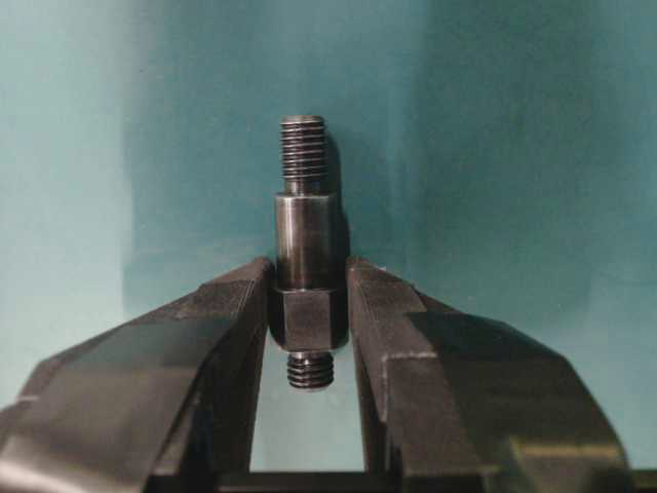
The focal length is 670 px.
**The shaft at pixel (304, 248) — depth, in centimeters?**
15.7 cm.

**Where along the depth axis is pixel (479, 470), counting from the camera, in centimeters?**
6.1 cm.

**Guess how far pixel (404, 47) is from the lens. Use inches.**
5.6 in.

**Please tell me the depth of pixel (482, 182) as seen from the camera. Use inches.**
5.9 in.

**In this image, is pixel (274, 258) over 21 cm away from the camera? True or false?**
False.

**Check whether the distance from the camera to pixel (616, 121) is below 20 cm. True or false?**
True.

